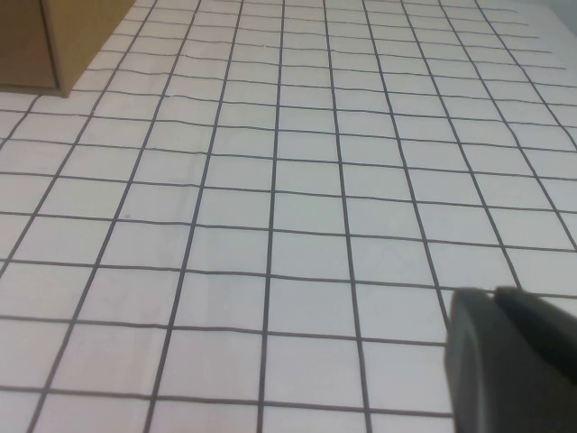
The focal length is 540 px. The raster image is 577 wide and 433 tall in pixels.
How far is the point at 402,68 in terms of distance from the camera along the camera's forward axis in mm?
524

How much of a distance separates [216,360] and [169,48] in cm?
35.6

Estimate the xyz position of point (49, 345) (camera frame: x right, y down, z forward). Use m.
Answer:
(-0.112, 0.059, 0.264)

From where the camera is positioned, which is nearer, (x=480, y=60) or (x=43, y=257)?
(x=43, y=257)

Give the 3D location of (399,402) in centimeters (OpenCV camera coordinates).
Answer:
(5.5, 8.3, 25.3)

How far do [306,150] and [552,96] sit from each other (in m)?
0.255

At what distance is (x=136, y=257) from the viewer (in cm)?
31.2

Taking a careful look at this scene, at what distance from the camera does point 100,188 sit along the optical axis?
35.7 cm

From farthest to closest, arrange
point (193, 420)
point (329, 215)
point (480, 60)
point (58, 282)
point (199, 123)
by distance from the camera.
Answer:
point (480, 60) → point (199, 123) → point (329, 215) → point (58, 282) → point (193, 420)

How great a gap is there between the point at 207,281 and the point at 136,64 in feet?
0.896

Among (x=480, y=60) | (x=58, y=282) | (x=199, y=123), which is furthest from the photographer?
(x=480, y=60)

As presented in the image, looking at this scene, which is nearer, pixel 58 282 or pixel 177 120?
pixel 58 282

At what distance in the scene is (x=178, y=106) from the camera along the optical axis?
0.441 meters

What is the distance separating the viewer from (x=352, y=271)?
315 millimetres

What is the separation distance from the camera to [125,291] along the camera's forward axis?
0.961 ft

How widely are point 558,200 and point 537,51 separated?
0.885ft

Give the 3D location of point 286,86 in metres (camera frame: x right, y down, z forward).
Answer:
(0.004, -0.120, 0.479)

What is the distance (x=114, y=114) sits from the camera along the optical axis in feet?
1.398

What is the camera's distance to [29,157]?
0.378 meters

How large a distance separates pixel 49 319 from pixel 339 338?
14.7cm

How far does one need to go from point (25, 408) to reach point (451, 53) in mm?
495

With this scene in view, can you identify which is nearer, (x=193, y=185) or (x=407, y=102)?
(x=193, y=185)

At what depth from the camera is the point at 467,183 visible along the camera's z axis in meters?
0.388
